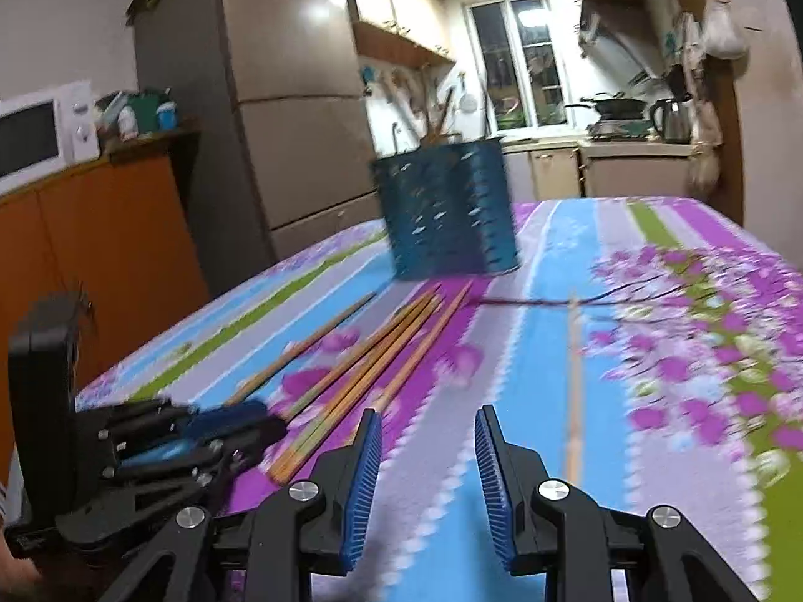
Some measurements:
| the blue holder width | 13.5 cm |
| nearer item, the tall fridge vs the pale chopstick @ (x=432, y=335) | the pale chopstick |
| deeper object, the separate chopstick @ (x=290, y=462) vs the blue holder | the blue holder |
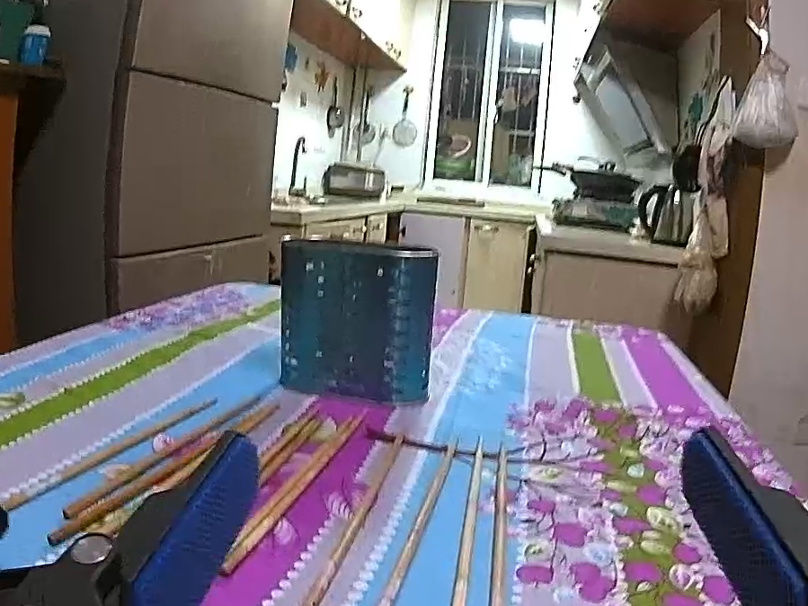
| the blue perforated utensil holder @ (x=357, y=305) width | 14.2 cm |
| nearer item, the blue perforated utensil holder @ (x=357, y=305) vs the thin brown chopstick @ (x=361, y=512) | the thin brown chopstick |
